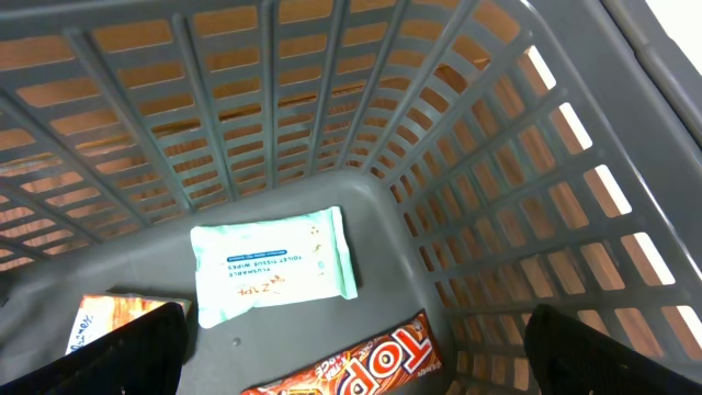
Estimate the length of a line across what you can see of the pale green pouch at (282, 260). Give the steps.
Real size ≈ 12.8 cm
Edge pixels: (197, 278), (347, 248)
Size in the image = √((347 − 197)² + (278 − 248)²) = 153 px
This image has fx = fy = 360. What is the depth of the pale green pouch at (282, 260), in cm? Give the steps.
Distance from the camera = focal length × real size / size in the image = 360 × 12.8 / 153 = 30.1 cm
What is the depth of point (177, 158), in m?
0.223
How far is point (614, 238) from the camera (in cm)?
17.0
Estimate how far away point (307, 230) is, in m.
0.319
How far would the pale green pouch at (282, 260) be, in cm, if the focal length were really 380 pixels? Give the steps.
Distance from the camera = focal length × real size / size in the image = 380 × 12.8 / 153 = 31.8 cm
